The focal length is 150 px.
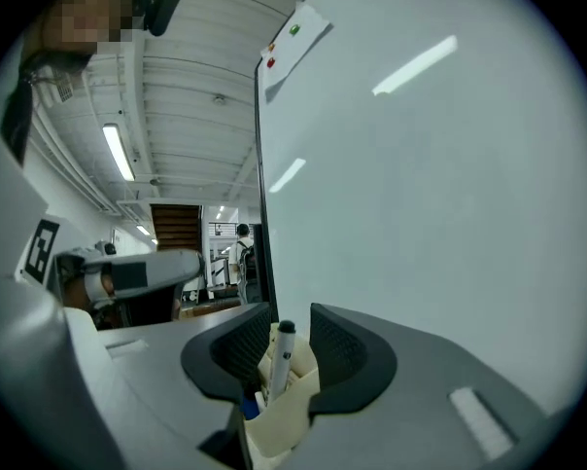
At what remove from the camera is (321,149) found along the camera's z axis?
13.8cm

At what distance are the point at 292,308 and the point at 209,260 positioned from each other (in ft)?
11.12

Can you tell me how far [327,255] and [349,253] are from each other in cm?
2.5

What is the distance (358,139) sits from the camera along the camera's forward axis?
10.3 centimetres

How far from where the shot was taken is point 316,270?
0.15 meters

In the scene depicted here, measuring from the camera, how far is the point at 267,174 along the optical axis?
0.23m

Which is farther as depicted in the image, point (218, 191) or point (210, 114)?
point (218, 191)

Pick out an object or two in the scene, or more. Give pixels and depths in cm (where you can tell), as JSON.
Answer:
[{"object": "marker", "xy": [283, 357]}, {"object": "whiteboard", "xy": [418, 185], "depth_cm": 7.2}, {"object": "cream holder", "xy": [283, 423]}]

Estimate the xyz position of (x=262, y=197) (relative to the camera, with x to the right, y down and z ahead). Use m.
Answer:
(-0.053, -0.066, 0.248)

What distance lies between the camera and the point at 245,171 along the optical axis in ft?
8.08

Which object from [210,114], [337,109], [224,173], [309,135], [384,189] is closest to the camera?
[384,189]

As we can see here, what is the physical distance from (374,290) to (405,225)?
0.05 metres

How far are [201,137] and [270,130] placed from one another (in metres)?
2.23

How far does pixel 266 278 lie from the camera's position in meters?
0.24

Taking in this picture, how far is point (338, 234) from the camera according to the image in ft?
0.41

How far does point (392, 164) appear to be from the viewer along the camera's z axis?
8.4cm

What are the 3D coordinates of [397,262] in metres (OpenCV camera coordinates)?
(0.070, 0.018, 0.085)

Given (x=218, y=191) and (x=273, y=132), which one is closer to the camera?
(x=273, y=132)
